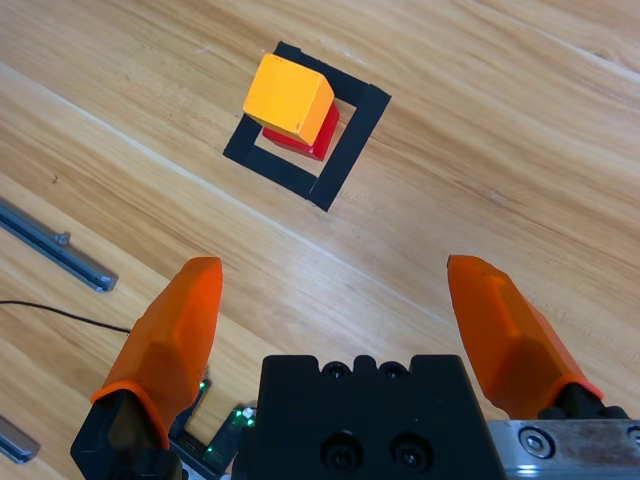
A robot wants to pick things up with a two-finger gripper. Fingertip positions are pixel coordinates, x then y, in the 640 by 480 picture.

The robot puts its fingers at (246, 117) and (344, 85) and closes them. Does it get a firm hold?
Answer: Yes

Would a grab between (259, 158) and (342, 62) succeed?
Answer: Yes

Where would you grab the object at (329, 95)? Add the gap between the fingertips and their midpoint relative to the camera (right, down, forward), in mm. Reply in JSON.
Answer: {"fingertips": [[285, 169], [305, 46]], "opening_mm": 83, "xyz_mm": [-17, -95, 265]}

